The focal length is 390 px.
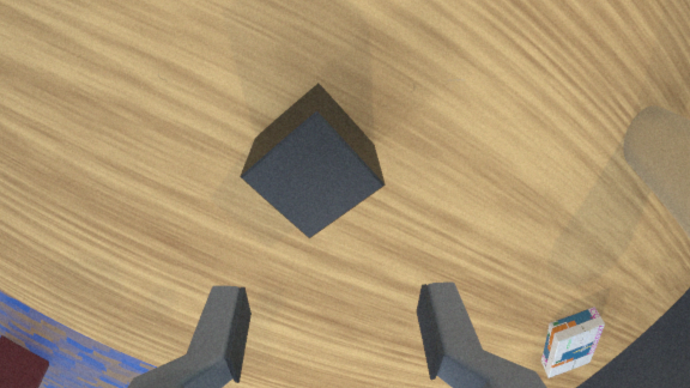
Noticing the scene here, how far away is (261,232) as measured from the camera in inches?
8.91

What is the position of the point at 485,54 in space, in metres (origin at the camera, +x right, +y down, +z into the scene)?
(0.070, -0.070, 0.176)

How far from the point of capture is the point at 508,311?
0.279m

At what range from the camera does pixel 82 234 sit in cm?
22.2

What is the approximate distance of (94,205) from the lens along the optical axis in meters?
0.210

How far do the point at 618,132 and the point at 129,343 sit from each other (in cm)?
40.9

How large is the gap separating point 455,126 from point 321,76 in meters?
0.074

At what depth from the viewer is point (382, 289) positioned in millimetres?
256

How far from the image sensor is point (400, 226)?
22.9cm

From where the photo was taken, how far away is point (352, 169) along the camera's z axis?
0.516 ft

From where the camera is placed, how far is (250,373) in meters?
0.307

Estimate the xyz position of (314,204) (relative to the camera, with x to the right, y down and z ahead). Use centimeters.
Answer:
(-1.3, 0.4, 16.5)

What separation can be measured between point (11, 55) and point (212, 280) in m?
0.197

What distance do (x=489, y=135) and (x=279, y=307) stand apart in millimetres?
178
